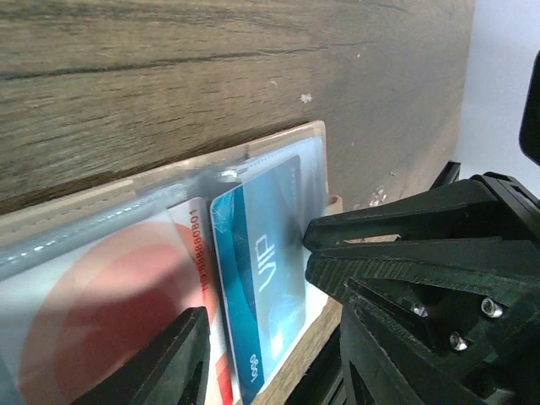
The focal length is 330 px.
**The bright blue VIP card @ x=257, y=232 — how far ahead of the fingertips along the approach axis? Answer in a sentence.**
In the gripper's forward direction, the gap from the tips to the bright blue VIP card @ x=257, y=232 measures 1.2 inches.

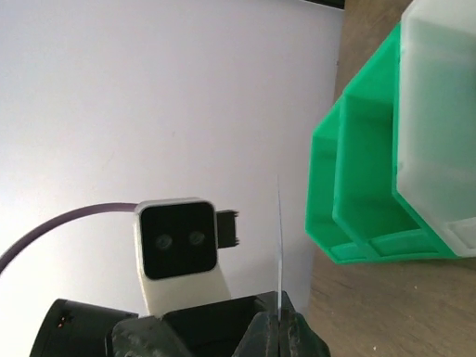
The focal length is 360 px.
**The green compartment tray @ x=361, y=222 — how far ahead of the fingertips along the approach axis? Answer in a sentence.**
In the gripper's forward direction, the gap from the tips to the green compartment tray @ x=361, y=222 measures 9.7 inches.

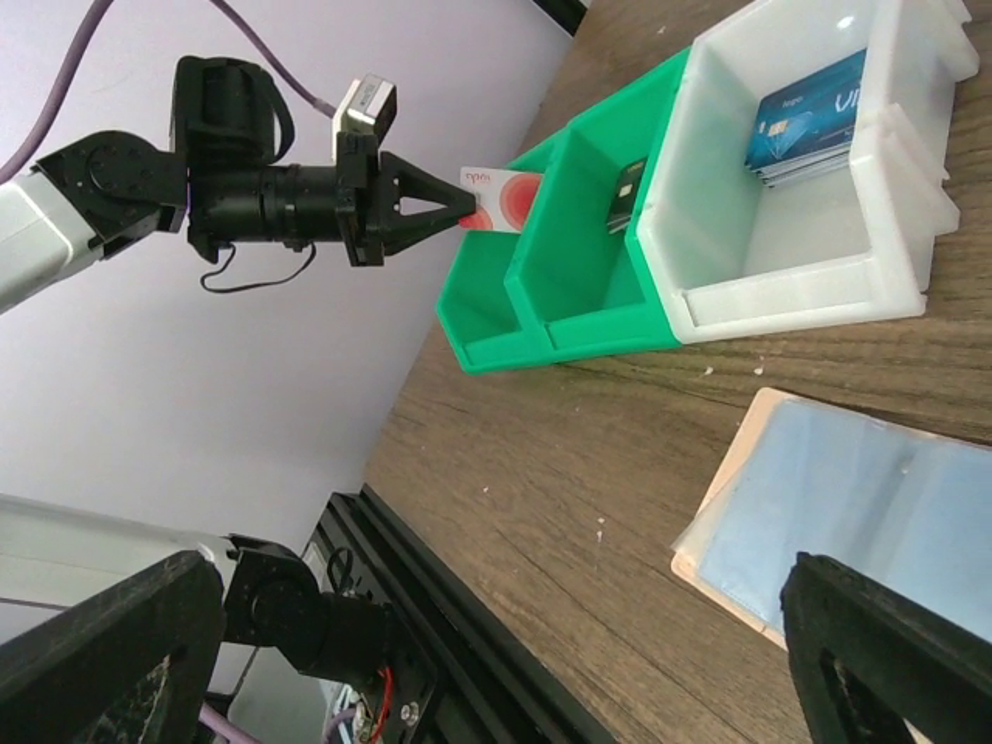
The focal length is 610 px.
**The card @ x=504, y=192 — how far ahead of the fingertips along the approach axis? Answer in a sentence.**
In the gripper's forward direction, the gap from the tips to the card @ x=504, y=192 measures 16.9 inches.

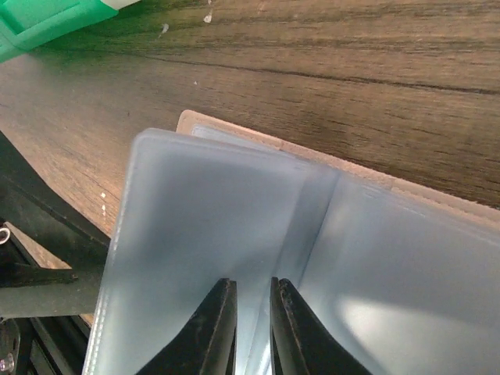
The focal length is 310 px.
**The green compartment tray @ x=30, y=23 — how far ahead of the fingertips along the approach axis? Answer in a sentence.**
In the gripper's forward direction, the gap from the tips to the green compartment tray @ x=30, y=23 measures 5.4 inches.

